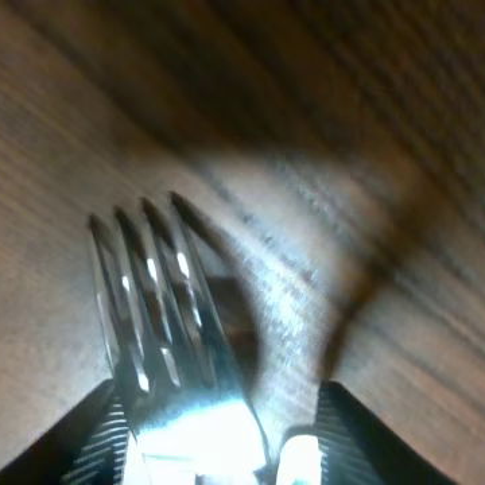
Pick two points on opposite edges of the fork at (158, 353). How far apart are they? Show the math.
Physical size ~ 2.5 cm
Edges: (112, 368), (224, 333)
Size in pixels = sqrt((224 - 112)**2 + (368 - 333)**2) = 117 px
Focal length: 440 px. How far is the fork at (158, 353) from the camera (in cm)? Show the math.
Depth = focal length * physical size / size in pixels = 440 * 2.5 / 117 = 9.4 cm
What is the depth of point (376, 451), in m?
0.06
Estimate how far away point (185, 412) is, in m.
0.09
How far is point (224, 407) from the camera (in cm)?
9.4
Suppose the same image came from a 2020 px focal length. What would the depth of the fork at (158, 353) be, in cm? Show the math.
Depth = focal length * physical size / size in pixels = 2020 * 2.5 / 117 = 43.2 cm
